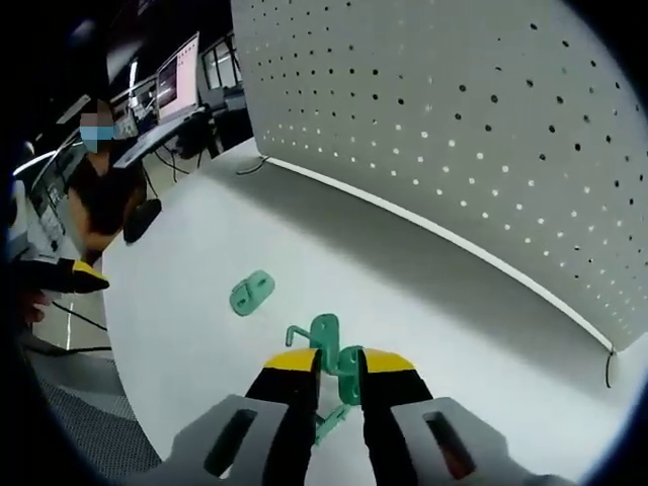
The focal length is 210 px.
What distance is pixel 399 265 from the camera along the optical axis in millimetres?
195

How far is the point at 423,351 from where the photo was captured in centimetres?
14.2

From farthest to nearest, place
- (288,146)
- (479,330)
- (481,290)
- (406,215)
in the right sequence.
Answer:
1. (288,146)
2. (406,215)
3. (481,290)
4. (479,330)

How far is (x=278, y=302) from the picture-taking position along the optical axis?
177 mm

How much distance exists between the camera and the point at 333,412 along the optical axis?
0.11 m

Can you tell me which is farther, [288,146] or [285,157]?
[285,157]

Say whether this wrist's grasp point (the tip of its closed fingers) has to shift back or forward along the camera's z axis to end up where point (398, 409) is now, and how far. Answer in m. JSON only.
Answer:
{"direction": "back", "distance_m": 0.073}

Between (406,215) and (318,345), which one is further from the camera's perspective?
(406,215)

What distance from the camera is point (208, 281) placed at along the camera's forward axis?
19.3 centimetres

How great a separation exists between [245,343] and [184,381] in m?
0.07

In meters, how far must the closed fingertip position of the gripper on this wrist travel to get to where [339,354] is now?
0.03

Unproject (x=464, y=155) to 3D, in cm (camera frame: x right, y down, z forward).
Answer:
(10.7, -7.9, 14.5)

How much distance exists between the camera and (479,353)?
132 millimetres

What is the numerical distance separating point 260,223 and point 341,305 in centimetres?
14.2

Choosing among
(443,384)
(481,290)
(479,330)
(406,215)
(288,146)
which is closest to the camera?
(443,384)

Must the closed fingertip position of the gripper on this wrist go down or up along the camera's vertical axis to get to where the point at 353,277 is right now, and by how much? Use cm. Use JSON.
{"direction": "up", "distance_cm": 3.0}

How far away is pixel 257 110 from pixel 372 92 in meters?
0.21

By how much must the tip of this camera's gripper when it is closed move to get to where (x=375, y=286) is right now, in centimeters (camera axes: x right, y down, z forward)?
(2.2, -2.3, 5.5)

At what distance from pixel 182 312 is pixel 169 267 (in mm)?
77

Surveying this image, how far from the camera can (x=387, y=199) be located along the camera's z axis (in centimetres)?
23.8

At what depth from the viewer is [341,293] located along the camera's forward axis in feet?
0.59

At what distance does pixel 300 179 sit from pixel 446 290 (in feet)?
0.79

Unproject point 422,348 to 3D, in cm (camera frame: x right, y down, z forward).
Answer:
(6.6, 7.7, 14.3)

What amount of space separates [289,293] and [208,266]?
105 millimetres

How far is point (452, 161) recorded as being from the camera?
0.16 meters

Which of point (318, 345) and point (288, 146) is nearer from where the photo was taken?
point (318, 345)

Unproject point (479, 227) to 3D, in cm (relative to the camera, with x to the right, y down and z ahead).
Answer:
(14.0, -2.1, 17.6)
